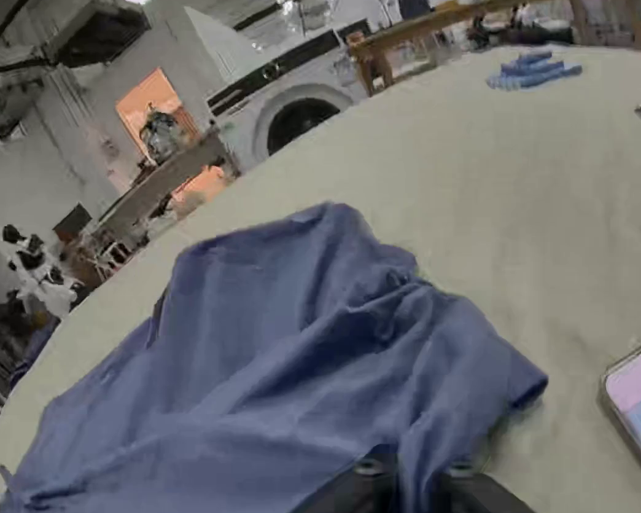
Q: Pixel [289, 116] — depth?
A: Around 1.409 m.
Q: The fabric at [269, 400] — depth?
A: Around 0.152 m.
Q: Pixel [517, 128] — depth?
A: Around 0.319 m.
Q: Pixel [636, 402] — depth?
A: Around 0.082 m.
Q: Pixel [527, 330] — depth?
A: Around 0.144 m.
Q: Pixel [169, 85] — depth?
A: Around 5.653 m.
